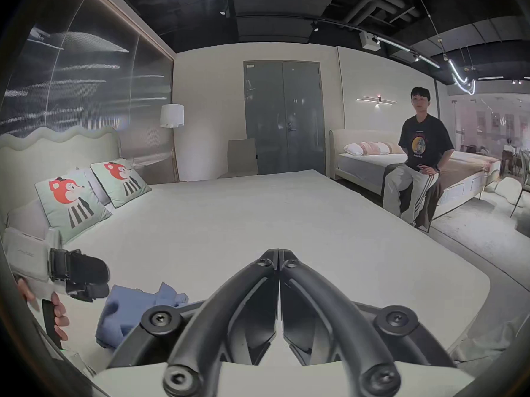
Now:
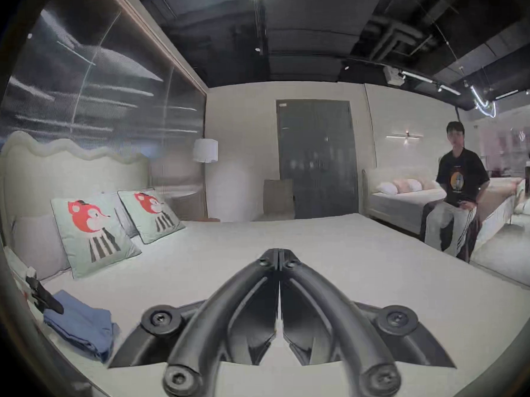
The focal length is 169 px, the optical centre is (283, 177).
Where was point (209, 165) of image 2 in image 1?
[177, 130]
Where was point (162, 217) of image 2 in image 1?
[130, 182]
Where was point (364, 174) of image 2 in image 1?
[332, 135]
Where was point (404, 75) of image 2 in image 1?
[378, 41]
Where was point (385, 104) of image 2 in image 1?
[358, 68]
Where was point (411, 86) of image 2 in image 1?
[388, 53]
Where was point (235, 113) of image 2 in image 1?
[202, 76]
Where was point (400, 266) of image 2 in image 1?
[331, 215]
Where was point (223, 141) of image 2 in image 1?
[190, 105]
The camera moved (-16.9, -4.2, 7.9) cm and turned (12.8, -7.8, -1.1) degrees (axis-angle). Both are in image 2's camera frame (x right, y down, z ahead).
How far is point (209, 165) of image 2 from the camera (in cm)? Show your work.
Same point in image 1: (177, 130)
Lens distortion: too large to triangulate
Depth ≈ 288.8 cm
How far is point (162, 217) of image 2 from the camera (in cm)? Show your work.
Same point in image 1: (130, 182)
Lens distortion: too large to triangulate
Depth ≈ 94.5 cm
